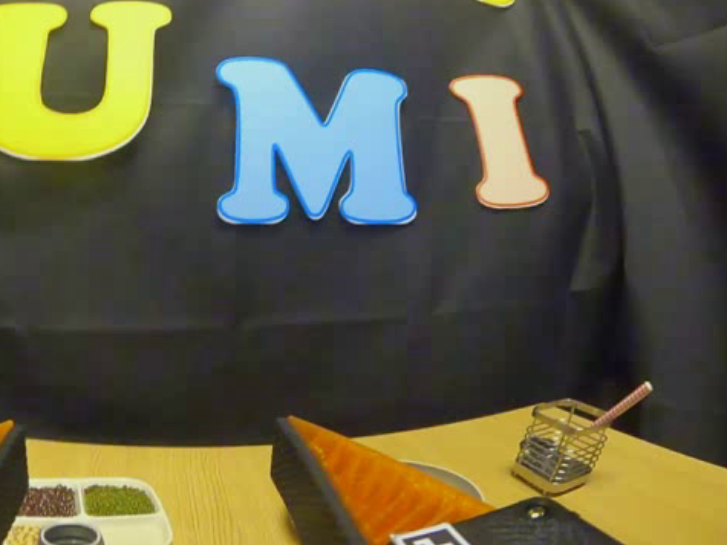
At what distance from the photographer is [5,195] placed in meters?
0.514

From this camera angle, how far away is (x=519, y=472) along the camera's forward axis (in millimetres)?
529

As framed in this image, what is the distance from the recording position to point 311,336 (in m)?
0.712

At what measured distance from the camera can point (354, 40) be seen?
77.2cm

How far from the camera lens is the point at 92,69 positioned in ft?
1.878

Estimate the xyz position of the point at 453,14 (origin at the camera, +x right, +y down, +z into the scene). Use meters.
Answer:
(0.236, -0.565, 0.890)

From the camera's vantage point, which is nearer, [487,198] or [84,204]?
[84,204]

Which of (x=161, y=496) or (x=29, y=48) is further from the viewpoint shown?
(x=29, y=48)

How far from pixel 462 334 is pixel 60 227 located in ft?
2.111

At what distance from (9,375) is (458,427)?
632 mm

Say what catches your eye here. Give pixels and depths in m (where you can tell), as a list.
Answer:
- wooden table (215, 536): 0.343 m
- wire holder (560, 443)

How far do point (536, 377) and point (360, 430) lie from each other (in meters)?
0.377

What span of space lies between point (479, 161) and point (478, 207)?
0.093 metres

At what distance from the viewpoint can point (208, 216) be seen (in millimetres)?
645

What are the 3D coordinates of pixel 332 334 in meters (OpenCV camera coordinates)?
(-0.041, 0.101, 0.726)

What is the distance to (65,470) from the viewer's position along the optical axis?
42.8 centimetres

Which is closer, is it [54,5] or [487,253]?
[54,5]

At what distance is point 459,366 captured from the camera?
825mm
